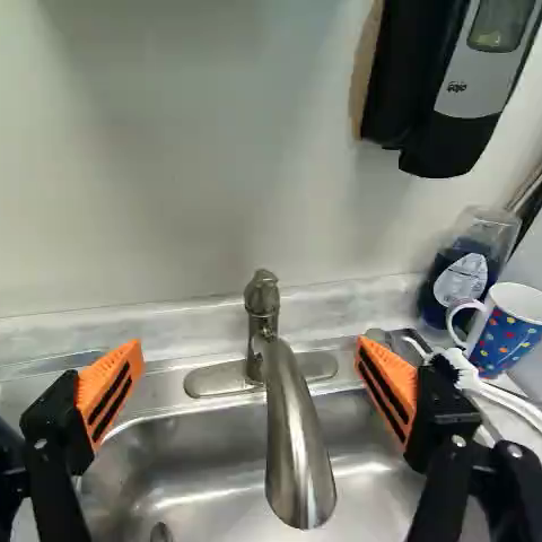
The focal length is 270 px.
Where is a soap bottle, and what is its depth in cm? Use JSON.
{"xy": [475, 251], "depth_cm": 40.5}
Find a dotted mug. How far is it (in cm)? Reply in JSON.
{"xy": [518, 313], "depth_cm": 38.0}
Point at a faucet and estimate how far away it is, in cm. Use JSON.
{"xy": [299, 477], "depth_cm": 18.8}
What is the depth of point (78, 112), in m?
0.297
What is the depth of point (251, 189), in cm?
37.7
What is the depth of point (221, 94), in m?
0.306
